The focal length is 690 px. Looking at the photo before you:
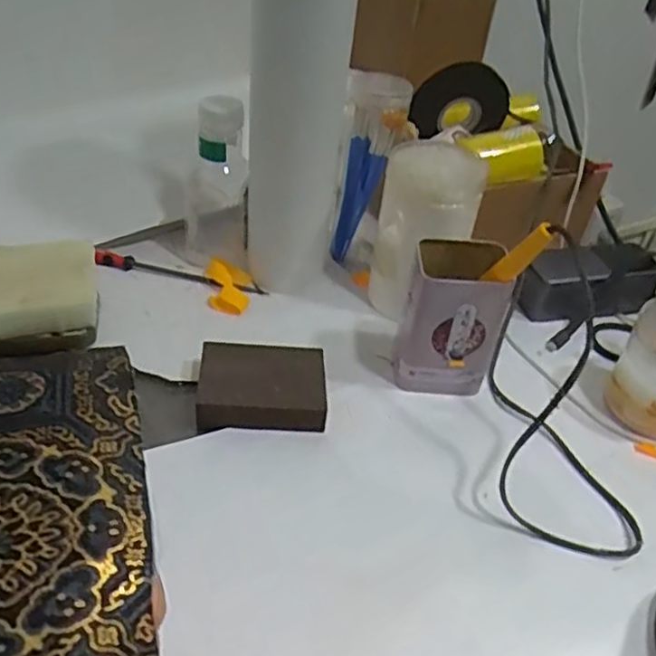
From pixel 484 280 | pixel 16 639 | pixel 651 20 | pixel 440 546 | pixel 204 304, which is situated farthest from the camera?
pixel 651 20

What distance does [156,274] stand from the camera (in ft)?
2.185

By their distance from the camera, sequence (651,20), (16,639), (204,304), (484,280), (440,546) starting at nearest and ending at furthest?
(16,639), (440,546), (484,280), (204,304), (651,20)

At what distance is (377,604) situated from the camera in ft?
1.380

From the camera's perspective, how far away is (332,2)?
536 mm

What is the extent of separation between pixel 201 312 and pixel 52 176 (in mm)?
262

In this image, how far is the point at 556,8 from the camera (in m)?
0.769

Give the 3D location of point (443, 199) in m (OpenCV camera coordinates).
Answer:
(0.095, -0.106, 0.569)

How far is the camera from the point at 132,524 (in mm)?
153

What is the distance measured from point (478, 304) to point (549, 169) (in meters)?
0.242

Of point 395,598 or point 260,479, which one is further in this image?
point 260,479

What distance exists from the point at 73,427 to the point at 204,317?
0.453m

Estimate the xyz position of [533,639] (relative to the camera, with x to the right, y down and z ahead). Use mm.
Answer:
(122, 185, 416)

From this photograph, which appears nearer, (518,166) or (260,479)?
(260,479)

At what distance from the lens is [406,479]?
493 mm

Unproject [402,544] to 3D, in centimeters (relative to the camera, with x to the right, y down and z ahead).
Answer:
(4.8, 14.1, 45.3)

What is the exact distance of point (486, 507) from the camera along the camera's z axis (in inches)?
19.32

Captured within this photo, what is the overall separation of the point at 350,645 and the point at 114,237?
45.3 cm

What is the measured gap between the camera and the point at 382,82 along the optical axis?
0.626m

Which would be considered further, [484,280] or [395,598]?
[484,280]

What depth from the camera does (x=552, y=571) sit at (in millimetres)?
455

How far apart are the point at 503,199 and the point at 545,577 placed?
35.5cm

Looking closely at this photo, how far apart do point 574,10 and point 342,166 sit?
34.2 cm
